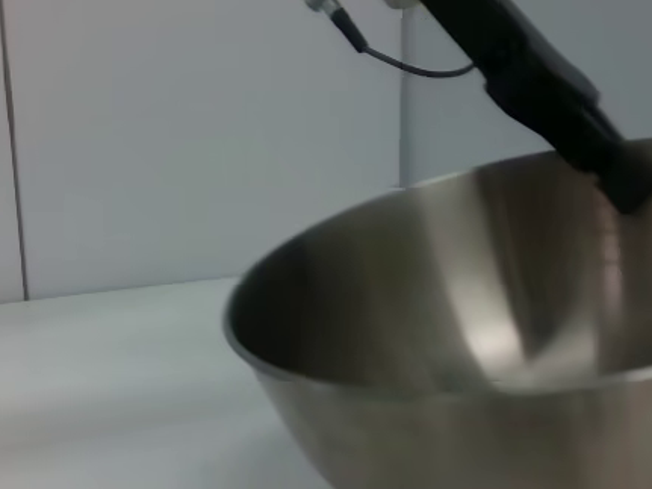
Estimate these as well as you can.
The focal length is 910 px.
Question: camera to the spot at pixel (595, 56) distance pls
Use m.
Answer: 0.748 meters

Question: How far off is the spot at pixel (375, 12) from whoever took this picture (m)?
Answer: 0.958 meters

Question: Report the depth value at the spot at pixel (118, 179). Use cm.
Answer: 86.8 centimeters

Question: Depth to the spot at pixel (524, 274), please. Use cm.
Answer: 42.7 centimeters

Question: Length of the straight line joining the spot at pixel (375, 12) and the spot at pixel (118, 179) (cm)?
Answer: 31.9 centimeters

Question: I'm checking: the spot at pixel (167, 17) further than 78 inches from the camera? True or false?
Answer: false

